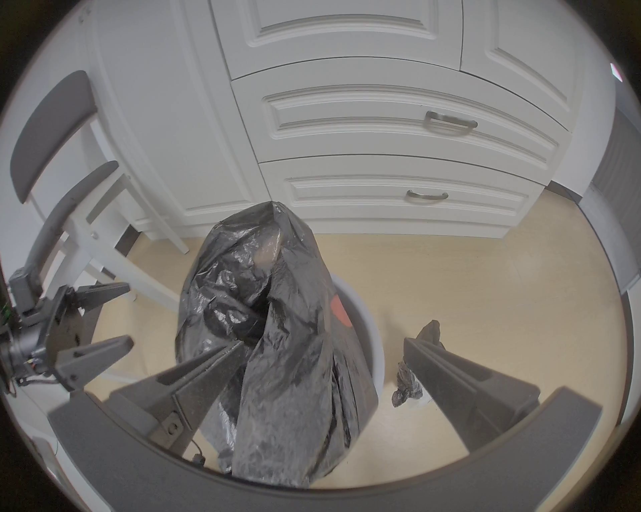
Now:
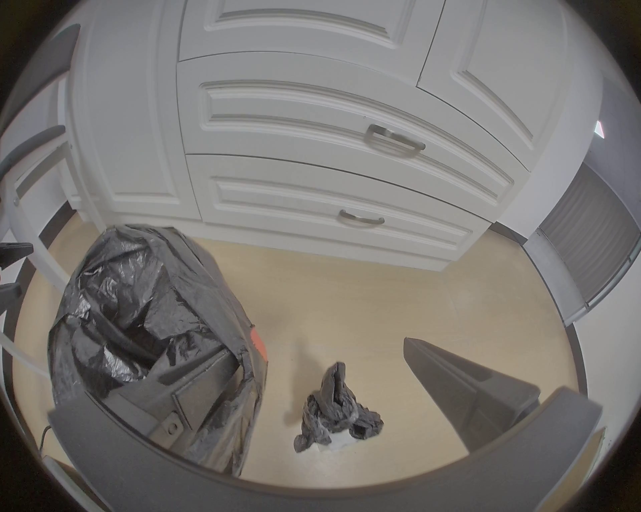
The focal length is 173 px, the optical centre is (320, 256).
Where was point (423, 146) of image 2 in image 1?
[475, 124]
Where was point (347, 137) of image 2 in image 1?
[407, 126]
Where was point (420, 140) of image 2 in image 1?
[471, 119]
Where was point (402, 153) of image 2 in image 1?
[458, 132]
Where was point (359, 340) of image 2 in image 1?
[435, 308]
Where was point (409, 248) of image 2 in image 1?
[472, 218]
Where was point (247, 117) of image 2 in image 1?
[314, 121]
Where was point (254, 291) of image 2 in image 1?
[337, 274]
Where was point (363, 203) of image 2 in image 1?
[427, 182]
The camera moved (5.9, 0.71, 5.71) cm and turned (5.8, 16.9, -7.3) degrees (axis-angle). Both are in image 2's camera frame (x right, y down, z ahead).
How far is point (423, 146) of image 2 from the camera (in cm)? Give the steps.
Match in image 1: (475, 124)
Lens distortion: too large to triangulate
Depth: about 25.0 cm
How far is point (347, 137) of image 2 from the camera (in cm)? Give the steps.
Match in image 1: (407, 126)
Lens distortion: too large to triangulate
Depth: about 26.0 cm
